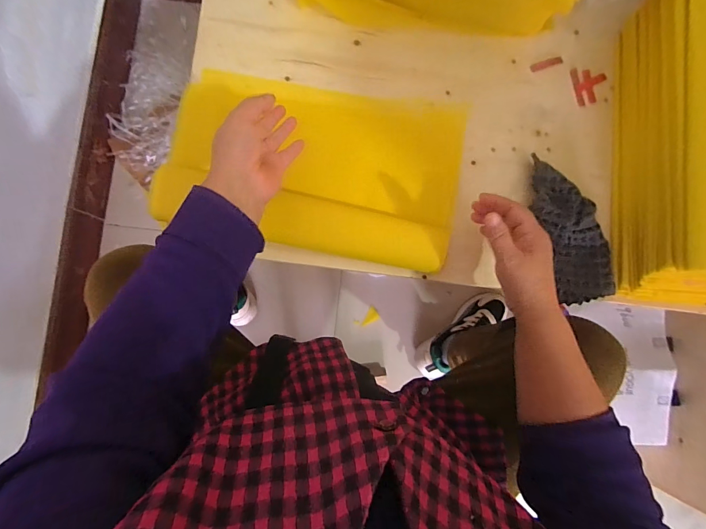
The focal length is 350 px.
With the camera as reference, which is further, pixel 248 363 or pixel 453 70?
pixel 453 70

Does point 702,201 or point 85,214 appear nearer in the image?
point 702,201

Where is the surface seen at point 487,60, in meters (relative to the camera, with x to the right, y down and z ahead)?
(0.180, -0.277, 0.510)

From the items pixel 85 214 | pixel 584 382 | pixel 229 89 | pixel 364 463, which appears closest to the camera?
pixel 364 463

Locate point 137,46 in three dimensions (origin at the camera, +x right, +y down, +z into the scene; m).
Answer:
(-0.547, -0.546, 0.877)

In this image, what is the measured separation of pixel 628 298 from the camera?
47.4 cm

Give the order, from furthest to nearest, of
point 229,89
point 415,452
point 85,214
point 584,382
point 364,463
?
point 85,214 → point 229,89 → point 584,382 → point 415,452 → point 364,463

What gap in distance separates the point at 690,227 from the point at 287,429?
426 millimetres

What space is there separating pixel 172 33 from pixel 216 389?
935 mm

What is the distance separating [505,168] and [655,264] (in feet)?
0.656

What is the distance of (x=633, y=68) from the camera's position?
0.494 m

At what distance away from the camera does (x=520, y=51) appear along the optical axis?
1.684ft

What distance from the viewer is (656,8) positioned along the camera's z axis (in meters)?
0.463

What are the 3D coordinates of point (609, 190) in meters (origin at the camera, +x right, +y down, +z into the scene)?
(0.337, -0.095, 0.500)

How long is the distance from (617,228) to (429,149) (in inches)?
10.71

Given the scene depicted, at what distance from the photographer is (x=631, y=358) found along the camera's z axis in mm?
790

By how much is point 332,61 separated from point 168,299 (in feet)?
1.290

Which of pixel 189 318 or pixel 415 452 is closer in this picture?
pixel 415 452

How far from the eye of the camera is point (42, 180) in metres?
0.653

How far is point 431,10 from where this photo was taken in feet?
1.635

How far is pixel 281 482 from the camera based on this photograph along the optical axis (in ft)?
0.707

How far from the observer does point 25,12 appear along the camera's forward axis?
1.949 feet

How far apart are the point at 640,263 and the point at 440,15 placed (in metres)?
0.409
